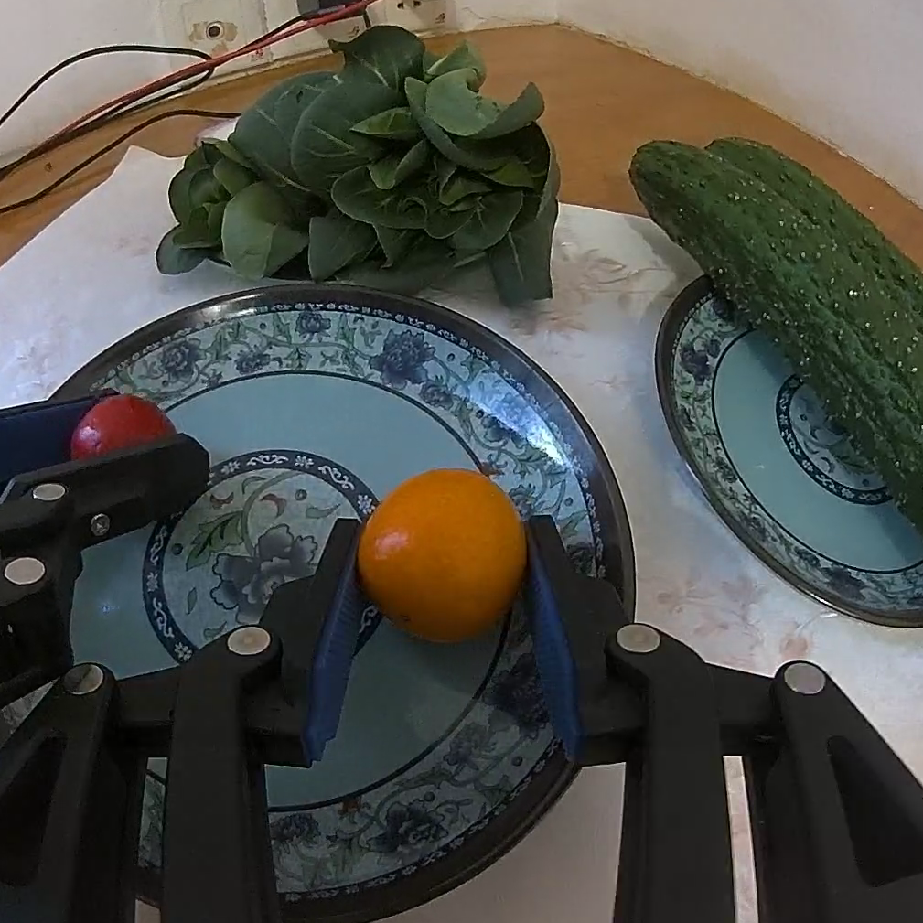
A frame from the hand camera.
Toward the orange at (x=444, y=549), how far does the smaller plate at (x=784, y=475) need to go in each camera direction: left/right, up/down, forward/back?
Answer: 10.1 centimetres to the left, 0.3 centimetres down and 4.6 centimetres back
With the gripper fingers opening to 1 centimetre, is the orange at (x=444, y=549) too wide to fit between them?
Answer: yes
